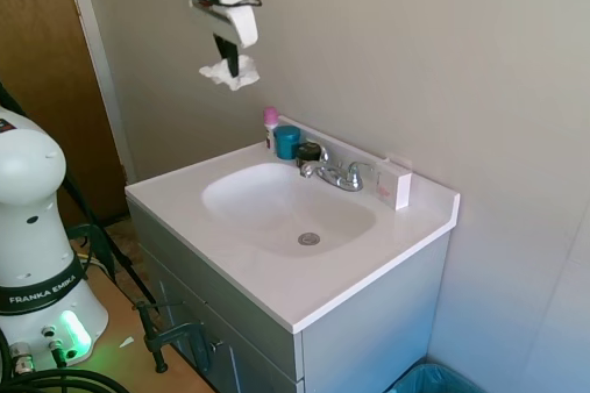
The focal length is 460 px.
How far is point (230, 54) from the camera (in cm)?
96.4
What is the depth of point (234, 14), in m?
0.843
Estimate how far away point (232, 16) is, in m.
0.843
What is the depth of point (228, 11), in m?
0.839
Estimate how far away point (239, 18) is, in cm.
85.0
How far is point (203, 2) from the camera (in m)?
0.877
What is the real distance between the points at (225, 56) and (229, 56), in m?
0.020
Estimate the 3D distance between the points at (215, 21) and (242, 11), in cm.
8.9
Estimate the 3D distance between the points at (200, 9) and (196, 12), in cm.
2.6
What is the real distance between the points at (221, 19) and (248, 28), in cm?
6.4
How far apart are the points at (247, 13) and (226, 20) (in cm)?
5.2
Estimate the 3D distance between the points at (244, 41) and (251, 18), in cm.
4.4
